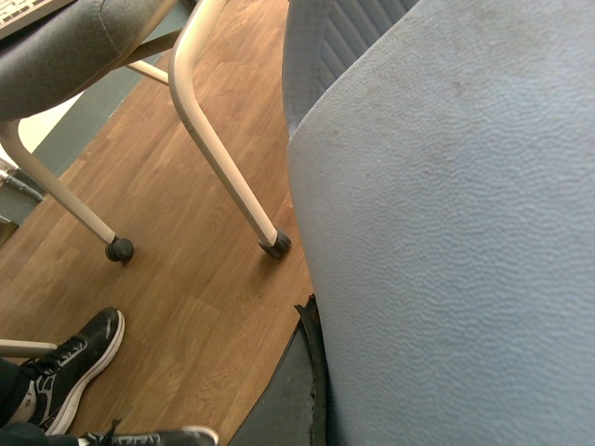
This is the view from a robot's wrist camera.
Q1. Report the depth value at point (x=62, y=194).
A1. 75.4 cm

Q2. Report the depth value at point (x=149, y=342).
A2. 77.7 cm

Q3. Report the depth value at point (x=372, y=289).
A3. 6.3 cm

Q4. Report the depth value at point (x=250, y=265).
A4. 76.0 cm

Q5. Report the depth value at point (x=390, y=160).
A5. 6.0 cm

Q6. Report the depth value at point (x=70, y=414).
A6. 75.2 cm

